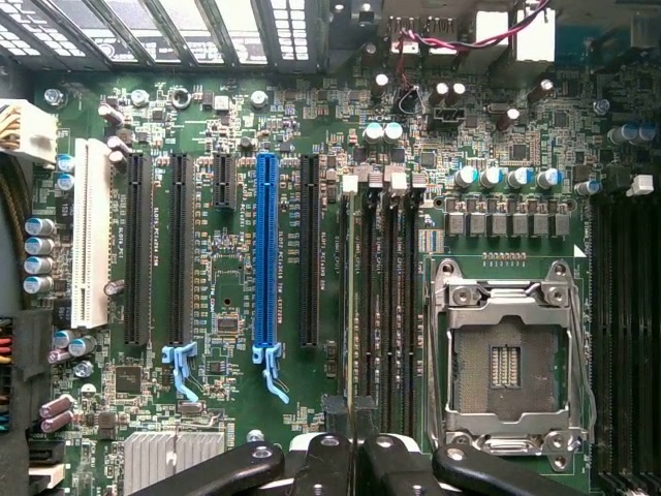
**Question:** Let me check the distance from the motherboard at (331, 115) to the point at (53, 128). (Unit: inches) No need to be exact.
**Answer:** Somewhere around 5 inches.

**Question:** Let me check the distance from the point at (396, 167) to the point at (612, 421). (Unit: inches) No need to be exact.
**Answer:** Somewhere around 6 inches.

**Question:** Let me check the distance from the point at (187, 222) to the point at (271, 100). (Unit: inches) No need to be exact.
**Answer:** Somewhere around 3 inches.

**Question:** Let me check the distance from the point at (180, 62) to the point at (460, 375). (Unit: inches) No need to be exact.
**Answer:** Somewhere around 8 inches.

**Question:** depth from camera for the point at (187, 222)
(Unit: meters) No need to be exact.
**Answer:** The point at (187, 222) sits about 0.19 meters away.

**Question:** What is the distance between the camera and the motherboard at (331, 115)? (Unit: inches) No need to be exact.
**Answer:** The camera is 8 inches from the motherboard at (331, 115).

